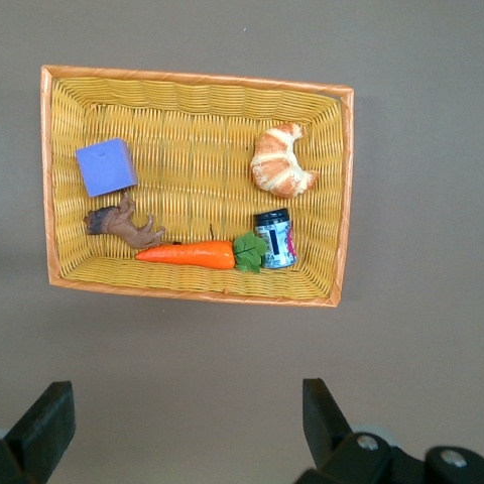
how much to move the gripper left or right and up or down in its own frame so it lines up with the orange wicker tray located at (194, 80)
12 mm left; 224 mm up

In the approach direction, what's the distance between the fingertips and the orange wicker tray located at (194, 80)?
345 mm

